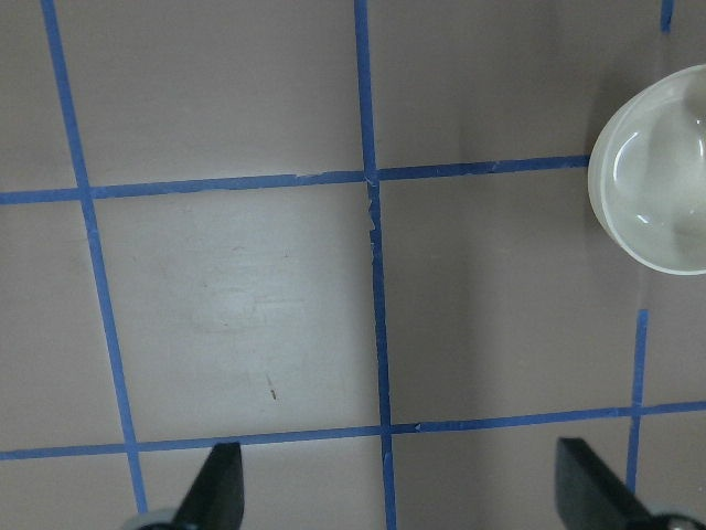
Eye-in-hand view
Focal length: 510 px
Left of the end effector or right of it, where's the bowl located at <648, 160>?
right
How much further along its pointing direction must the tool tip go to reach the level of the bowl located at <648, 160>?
approx. 28.7 centimetres
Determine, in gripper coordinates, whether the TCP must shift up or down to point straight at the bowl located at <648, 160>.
up
